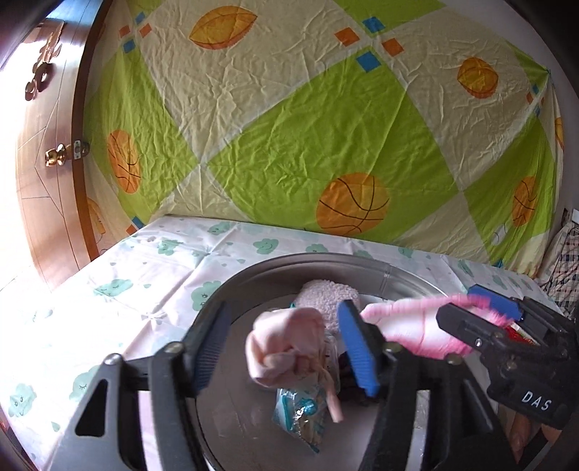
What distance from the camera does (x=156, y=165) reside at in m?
0.42

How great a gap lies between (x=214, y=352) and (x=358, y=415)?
14.0 cm

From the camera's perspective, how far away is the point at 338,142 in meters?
0.36

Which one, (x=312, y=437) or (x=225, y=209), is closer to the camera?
(x=312, y=437)

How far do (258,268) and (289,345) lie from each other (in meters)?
0.12

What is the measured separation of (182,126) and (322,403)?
0.49m

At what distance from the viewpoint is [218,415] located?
128mm

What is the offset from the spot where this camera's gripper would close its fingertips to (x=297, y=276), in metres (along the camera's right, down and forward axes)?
(0.017, -0.001, 0.130)

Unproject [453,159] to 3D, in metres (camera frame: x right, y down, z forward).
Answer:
(0.353, -0.184, 0.331)

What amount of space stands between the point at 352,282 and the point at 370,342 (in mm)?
205

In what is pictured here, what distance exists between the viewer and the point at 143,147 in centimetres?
39.9

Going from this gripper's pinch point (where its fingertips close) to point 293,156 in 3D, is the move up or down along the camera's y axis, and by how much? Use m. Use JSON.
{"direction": "up", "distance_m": 0.204}

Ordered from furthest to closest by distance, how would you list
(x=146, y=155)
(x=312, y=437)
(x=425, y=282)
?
(x=146, y=155), (x=425, y=282), (x=312, y=437)

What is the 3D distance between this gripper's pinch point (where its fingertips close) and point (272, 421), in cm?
10.0

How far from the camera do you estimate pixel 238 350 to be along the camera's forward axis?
0.635 feet

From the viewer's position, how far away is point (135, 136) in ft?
1.27

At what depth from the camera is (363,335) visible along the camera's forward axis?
3.25 inches

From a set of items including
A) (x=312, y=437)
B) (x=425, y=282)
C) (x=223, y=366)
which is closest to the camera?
(x=312, y=437)

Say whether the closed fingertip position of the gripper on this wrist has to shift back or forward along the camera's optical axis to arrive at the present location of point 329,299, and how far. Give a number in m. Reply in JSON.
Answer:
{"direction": "forward", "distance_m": 0.091}

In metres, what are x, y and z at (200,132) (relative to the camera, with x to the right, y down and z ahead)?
(-0.165, -0.232, 0.377)

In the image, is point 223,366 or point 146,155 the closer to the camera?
point 223,366

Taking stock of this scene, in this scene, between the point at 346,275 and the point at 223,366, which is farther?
the point at 346,275

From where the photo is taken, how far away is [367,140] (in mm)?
349

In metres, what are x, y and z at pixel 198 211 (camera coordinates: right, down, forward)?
(-0.195, -0.084, 0.482)

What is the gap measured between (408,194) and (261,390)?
42.4cm

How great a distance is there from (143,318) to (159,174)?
35.1cm

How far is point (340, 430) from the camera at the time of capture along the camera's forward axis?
0.413 ft
